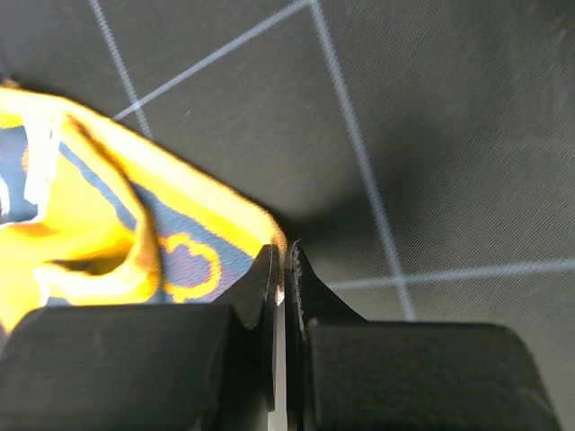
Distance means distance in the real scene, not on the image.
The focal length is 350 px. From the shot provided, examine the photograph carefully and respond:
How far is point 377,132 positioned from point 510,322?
0.083 metres

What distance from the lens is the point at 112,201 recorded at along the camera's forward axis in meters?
0.202

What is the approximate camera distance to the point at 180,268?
19.6 centimetres

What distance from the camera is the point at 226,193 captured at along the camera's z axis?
0.542 feet

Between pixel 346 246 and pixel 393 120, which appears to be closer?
pixel 393 120

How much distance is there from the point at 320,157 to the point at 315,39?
0.140ft

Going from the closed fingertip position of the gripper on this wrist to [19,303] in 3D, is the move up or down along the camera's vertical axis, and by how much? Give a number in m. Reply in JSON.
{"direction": "down", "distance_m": 0.054}

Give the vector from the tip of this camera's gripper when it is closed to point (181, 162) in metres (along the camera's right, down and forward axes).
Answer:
(-0.051, -0.044, 0.026)

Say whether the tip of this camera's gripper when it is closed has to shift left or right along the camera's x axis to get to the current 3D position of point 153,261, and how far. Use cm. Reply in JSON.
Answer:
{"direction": "left", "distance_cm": 7.3}

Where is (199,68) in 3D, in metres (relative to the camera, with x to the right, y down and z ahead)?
(-0.040, -0.065, 0.155)

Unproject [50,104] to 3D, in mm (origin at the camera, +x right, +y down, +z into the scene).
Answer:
(-137, -64, 200)

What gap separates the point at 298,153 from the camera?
144mm

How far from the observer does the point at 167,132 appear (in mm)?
176

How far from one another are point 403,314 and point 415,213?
44mm

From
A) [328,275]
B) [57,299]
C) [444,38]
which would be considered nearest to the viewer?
[444,38]

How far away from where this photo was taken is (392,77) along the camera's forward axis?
118 millimetres

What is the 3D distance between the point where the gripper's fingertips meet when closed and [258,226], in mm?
20

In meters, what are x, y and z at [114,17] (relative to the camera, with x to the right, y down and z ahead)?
(-0.085, -0.096, 0.170)

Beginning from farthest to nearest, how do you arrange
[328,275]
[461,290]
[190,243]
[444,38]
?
[190,243] > [328,275] > [461,290] > [444,38]

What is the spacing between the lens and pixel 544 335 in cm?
12.0

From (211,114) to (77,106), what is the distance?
9.1 cm

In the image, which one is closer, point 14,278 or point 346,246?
point 346,246

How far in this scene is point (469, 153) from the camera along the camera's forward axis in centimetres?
11.4

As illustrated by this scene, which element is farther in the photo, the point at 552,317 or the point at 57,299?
the point at 57,299

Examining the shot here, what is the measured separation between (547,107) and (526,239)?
4.1cm

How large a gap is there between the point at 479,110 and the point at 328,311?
0.079 metres

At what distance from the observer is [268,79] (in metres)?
0.140
